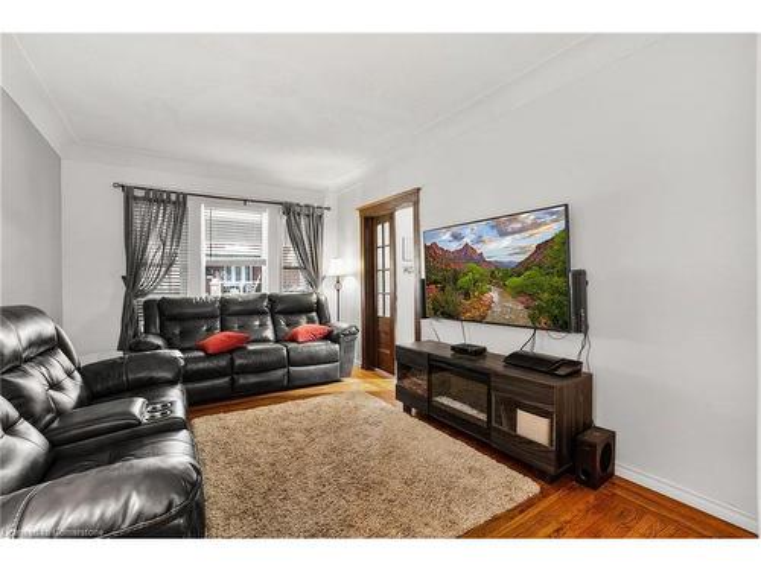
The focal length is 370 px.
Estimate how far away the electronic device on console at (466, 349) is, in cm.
282.4
